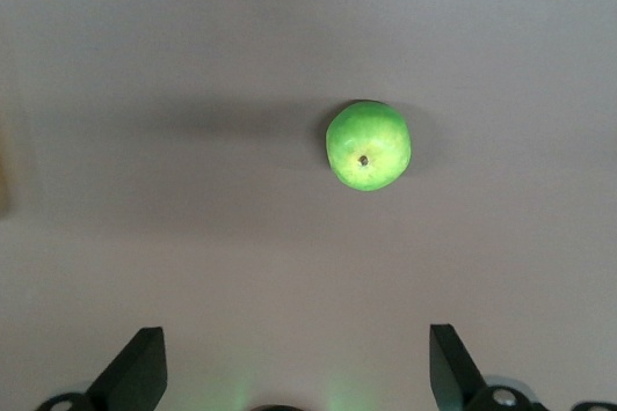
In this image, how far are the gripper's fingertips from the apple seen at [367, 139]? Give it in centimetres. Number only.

24.9

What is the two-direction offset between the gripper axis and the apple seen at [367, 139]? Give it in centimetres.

4.8 to the right, 6.0 up

